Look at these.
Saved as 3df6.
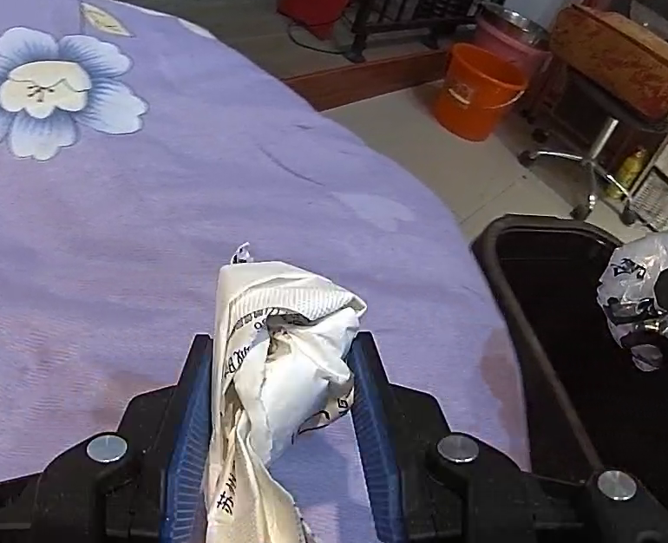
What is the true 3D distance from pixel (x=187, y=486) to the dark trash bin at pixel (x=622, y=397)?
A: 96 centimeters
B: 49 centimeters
B
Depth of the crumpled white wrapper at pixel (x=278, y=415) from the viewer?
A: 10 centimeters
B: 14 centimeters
A
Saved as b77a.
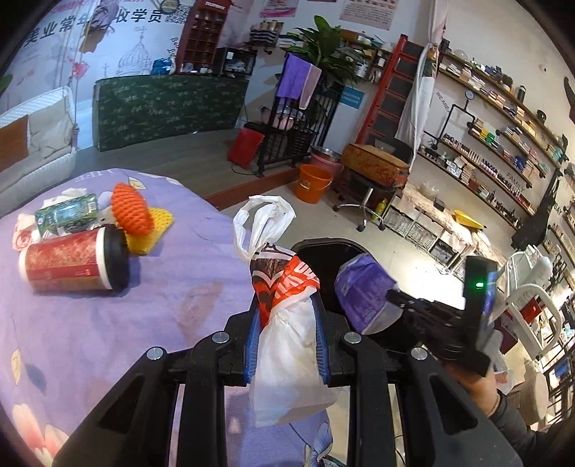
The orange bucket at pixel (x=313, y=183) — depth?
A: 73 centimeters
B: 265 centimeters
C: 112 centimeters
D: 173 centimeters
D
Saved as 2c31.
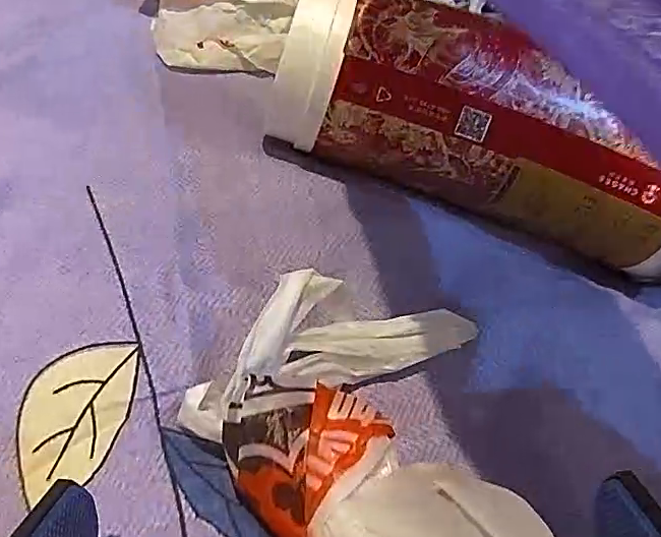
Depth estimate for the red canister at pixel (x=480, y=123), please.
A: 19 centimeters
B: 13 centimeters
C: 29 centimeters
A
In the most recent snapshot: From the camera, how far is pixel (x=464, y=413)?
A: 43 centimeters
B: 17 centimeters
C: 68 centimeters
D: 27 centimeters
B
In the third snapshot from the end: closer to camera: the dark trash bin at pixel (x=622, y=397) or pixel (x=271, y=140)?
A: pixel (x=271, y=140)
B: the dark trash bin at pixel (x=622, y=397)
A
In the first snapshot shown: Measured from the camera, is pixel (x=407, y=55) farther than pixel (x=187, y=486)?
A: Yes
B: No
A
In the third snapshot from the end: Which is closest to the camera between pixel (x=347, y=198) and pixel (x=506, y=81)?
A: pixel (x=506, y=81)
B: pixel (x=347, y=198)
B
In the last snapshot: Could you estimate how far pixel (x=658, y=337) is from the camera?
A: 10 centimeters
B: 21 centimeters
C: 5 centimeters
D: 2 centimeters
B
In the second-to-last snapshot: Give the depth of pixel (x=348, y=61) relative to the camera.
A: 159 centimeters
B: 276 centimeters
A
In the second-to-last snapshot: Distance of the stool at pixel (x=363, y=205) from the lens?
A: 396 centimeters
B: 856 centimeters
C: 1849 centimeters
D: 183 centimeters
D
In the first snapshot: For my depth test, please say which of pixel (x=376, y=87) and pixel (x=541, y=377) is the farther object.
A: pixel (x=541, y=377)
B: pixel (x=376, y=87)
B
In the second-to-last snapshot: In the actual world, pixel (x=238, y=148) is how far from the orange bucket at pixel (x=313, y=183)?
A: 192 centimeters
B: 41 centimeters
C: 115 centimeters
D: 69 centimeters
D
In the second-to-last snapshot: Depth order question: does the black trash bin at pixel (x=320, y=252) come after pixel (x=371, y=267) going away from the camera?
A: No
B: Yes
B
